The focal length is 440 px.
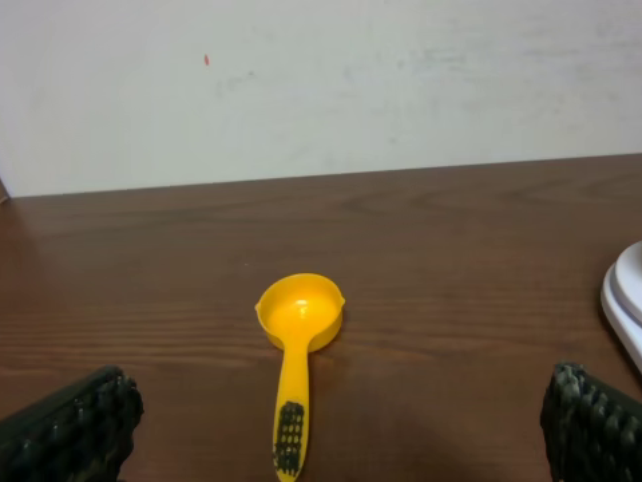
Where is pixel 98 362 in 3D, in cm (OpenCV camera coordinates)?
(-17.2, 9.4, 34.5)

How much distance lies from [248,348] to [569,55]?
514 mm

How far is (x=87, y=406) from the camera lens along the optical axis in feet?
0.262

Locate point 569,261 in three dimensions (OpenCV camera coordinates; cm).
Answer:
(22.5, 1.9, 37.9)

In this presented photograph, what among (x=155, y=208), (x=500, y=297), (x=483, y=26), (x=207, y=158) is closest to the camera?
(x=500, y=297)

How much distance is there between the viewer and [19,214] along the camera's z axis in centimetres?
61.5

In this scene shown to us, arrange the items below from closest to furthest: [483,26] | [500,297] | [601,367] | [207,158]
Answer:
[601,367], [500,297], [483,26], [207,158]

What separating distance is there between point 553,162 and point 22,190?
760 mm

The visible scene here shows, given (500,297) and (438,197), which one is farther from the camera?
(438,197)

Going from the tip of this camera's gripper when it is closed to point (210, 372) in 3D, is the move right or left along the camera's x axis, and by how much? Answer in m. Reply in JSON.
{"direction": "left", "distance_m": 0.084}

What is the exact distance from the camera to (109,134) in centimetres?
61.0

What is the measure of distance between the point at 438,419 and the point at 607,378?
117mm

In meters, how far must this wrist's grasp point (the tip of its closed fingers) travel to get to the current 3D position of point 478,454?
0.191

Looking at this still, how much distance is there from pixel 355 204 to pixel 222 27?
26.8 cm

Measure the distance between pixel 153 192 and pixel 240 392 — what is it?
411 mm

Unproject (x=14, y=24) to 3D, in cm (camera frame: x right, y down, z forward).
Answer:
(-37.3, -26.3, 54.7)

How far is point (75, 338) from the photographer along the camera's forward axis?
0.372 m

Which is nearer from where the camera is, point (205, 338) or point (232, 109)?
point (205, 338)

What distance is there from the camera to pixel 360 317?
351mm

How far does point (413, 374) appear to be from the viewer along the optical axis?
0.296m

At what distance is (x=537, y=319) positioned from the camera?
32.5 cm

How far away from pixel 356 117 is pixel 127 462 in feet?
1.513

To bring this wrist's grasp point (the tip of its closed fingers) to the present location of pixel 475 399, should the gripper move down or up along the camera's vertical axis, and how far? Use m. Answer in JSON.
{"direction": "down", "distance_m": 0.068}

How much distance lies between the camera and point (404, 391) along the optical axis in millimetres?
285

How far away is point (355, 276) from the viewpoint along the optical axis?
40.0cm

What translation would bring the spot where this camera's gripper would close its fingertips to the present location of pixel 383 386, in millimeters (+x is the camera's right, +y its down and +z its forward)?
(38, 64, 196)

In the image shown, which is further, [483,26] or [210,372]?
[483,26]
